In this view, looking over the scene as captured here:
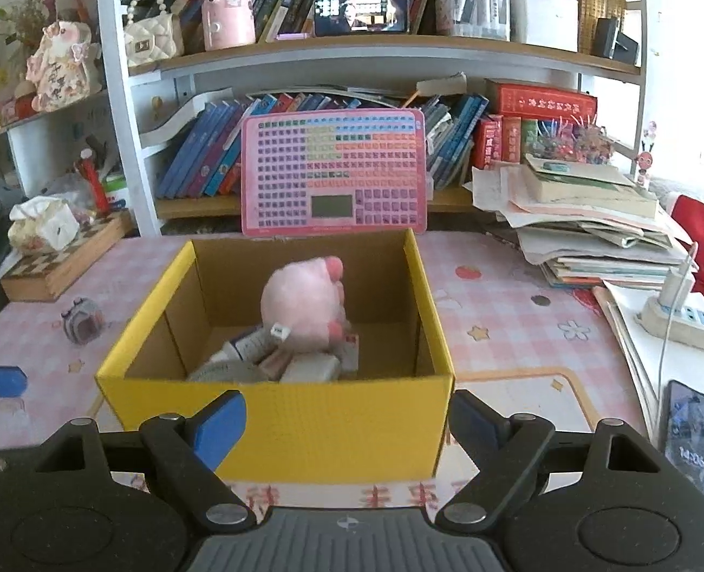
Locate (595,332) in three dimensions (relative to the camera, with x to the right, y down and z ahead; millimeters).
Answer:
(304, 56, 439)

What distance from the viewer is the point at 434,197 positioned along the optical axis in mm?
717

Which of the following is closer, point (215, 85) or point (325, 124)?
point (325, 124)

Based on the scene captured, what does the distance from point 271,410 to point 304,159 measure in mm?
517

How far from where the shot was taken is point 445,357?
247 mm

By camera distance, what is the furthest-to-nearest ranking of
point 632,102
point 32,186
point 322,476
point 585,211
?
point 32,186 > point 632,102 > point 585,211 > point 322,476

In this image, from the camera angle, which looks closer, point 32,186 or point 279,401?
point 279,401

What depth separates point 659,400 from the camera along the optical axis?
1.039 ft

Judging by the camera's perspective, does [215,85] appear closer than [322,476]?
No

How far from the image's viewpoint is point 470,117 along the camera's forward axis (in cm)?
67.7

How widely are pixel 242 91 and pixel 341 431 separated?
2.721 ft

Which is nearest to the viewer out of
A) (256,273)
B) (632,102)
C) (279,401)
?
(279,401)

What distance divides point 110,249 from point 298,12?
0.569m

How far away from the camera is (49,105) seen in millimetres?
576

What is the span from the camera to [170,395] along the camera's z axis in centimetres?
23.8

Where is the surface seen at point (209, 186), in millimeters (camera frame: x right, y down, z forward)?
(-287, -202, 768)

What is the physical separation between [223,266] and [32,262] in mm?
461

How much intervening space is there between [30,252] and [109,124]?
49.7 cm

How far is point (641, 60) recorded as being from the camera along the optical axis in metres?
0.497

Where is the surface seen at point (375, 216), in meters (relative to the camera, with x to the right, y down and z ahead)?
(0.039, -0.117, 0.674)

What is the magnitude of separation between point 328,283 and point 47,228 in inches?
22.36

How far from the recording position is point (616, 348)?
0.410m

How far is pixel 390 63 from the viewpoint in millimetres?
756
